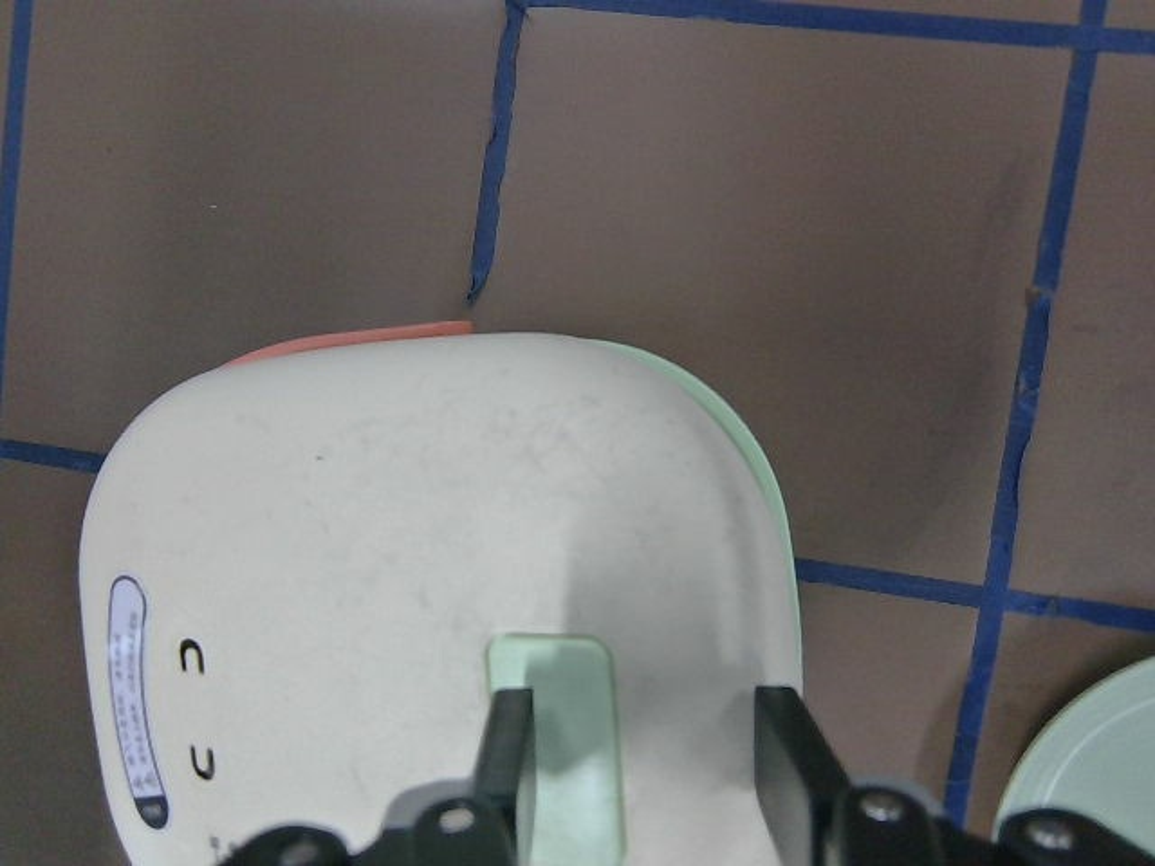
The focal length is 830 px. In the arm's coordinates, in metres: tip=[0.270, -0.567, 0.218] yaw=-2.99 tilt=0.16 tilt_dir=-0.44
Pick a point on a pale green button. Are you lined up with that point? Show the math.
Pale green button: pixel (553, 695)
Going straight down, the gripper lands at: (645, 736)
Offset right in the picture ≈ -0.017 m
Offset up in the picture ≈ 0.008 m
Picture right, in the arm's axes = (cos(yaw), sin(yaw)) = (cos(-2.99), sin(-2.99)) = (-0.989, -0.151)
Picture up, in the arm's axes = (-sin(yaw), cos(yaw)) = (0.151, -0.989)
Move = offset right · picture right + offset up · picture up = -0.017 · (-0.989, -0.151) + 0.008 · (0.151, -0.989) = (0.018, -0.005) m
New position = tip + move = (0.270, -0.567) + (0.018, -0.005) = (0.288, -0.572) m
Length of the move = √(0.018² + (-0.005)²) = 0.019 m
Lined up (within 0.02 m)? 0.019 < 0.02, so yes
